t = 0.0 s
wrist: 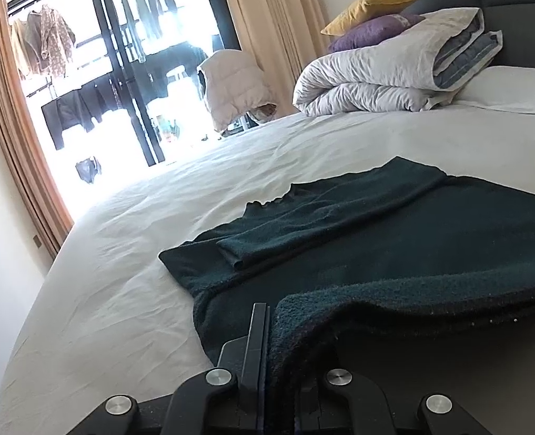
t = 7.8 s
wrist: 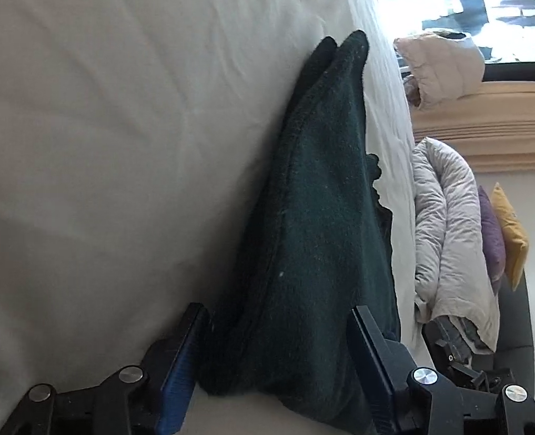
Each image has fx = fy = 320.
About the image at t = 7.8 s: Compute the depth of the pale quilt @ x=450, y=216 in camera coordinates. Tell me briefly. Looks like 110 centimeters.
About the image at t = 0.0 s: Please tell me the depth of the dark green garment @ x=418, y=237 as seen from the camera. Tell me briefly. That's 37 centimeters.
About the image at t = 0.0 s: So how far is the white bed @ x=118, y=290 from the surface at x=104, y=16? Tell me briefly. My estimate is 251 centimeters.
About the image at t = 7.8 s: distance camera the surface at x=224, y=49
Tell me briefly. Somewhere near 15 centimeters.
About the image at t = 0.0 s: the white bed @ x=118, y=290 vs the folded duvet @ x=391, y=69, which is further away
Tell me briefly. The folded duvet.
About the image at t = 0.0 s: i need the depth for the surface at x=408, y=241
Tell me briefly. Estimated at 37 centimeters.
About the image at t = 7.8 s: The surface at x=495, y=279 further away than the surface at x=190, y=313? yep
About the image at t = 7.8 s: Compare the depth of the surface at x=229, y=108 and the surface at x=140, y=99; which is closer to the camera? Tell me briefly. The surface at x=140, y=99 sits closer.
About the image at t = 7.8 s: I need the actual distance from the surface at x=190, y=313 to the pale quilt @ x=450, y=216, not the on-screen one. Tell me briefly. About 124 centimeters apart.
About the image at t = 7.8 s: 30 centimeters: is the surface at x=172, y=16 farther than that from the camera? nope
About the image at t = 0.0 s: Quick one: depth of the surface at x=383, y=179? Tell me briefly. Depth: 54 centimeters.
